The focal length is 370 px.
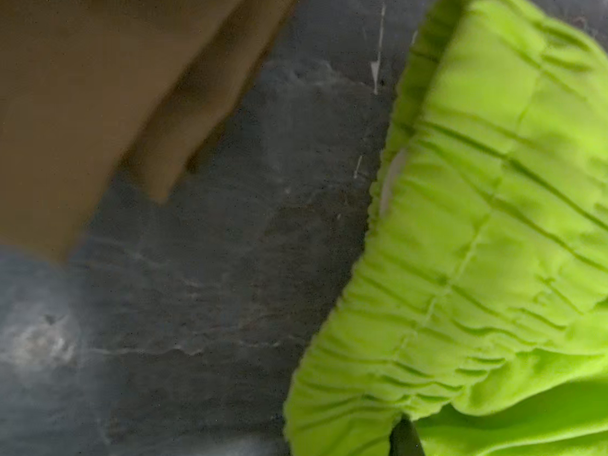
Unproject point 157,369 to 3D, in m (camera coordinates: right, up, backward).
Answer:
(-0.031, -0.029, -0.088)

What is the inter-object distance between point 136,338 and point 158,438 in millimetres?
25

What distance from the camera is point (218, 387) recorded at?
0.305ft

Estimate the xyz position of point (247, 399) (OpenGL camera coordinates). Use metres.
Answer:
(-0.013, -0.040, -0.096)

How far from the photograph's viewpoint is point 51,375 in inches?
3.28

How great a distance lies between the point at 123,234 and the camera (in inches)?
3.16

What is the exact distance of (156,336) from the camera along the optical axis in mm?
86

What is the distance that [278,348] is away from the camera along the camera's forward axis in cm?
9.4

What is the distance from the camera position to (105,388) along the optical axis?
0.086m

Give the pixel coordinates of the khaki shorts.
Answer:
[0,71]

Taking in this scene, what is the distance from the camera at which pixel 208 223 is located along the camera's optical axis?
8.4 centimetres

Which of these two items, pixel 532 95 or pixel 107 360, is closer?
pixel 532 95

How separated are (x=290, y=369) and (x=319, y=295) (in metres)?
0.020

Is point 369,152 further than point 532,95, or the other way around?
point 369,152

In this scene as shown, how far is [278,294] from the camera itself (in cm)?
9.1

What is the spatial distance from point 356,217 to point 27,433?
0.078 m

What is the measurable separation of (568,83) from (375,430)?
0.254ft
